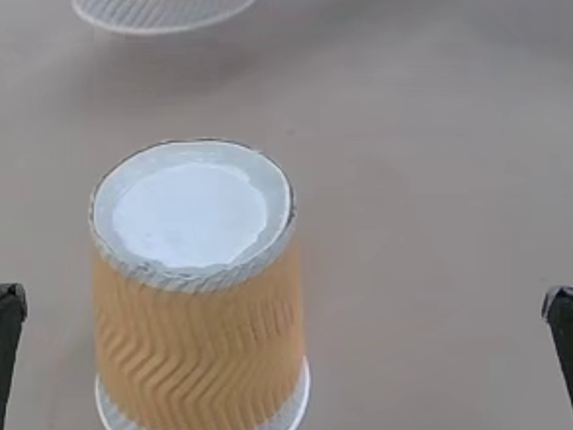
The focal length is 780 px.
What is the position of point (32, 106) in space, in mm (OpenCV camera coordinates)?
(-115, -49, 347)

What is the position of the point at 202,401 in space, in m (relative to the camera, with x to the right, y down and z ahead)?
(-0.022, 0.049, 0.201)

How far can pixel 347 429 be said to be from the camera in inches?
9.36

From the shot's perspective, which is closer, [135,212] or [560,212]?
[135,212]

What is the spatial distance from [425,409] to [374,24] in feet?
0.73

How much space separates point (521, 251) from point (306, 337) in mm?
90

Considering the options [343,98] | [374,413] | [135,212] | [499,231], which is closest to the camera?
[135,212]

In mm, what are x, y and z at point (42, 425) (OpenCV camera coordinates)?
(-77, 66, 234)

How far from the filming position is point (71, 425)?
0.769 ft

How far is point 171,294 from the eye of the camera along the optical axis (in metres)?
0.18

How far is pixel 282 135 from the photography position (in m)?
0.34

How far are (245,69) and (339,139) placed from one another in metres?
0.07

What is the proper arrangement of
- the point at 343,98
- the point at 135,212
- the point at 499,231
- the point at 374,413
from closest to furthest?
1. the point at 135,212
2. the point at 374,413
3. the point at 499,231
4. the point at 343,98

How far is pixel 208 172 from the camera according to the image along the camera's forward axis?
201 millimetres

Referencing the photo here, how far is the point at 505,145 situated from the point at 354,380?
0.457ft

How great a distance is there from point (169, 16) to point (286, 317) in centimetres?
16.4

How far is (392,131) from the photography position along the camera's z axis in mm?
342

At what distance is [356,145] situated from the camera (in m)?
0.33

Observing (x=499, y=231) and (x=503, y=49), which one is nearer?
(x=499, y=231)

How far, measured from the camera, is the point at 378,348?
26.0 cm

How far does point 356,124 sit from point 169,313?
18.4cm

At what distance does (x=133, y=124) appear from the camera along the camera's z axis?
0.34 m

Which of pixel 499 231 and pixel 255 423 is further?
pixel 499 231
